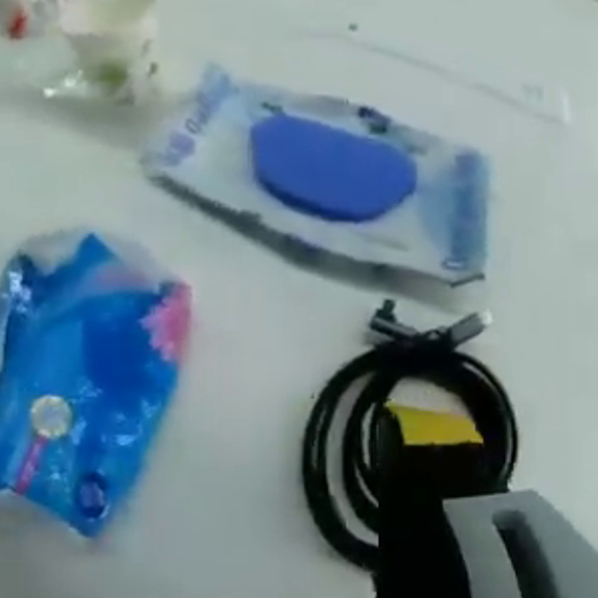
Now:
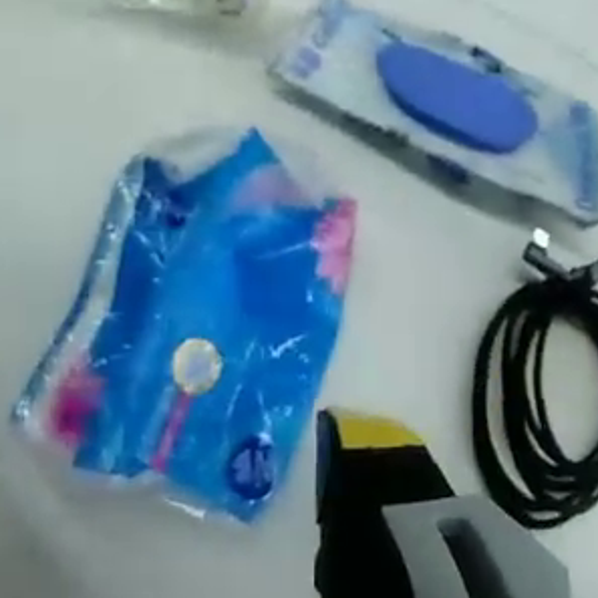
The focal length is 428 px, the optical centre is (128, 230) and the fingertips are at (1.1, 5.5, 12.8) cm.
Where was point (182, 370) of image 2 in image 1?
[38, 419]
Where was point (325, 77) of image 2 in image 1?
[194, 162]
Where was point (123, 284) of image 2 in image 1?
[8, 351]
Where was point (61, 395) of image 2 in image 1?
out of view
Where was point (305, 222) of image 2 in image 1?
[142, 304]
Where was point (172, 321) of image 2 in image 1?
[32, 382]
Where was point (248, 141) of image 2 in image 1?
[86, 244]
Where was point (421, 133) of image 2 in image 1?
[277, 212]
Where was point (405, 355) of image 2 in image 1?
[237, 412]
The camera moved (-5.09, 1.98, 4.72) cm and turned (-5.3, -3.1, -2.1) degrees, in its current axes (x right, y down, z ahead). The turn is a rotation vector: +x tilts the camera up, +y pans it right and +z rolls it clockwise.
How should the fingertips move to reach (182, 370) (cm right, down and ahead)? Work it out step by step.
Match in image 1: (38, 419)
Lens distortion: too large to triangulate
Depth by eye ≈ 13.5 cm
Right of the camera ≈ 1.8 cm
Down from the camera ≈ 4.6 cm
Offset = (right, down, depth) - fingertips = (1.8, 4.6, 13.5) - (1.1, 5.5, 12.8) = (0.7, -0.9, 0.7) cm
Between the fingers? maybe
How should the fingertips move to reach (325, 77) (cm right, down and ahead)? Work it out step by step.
Match in image 1: (194, 162)
Lens distortion: too large to triangulate
Depth by eye ≈ 20.8 cm
Right of the camera ≈ 10.8 cm
Down from the camera ≈ -8.5 cm
Offset = (right, down, depth) - fingertips = (10.8, -8.5, 20.8) - (1.1, 5.5, 12.8) = (9.7, -14.0, 8.0) cm
Between the fingers? no
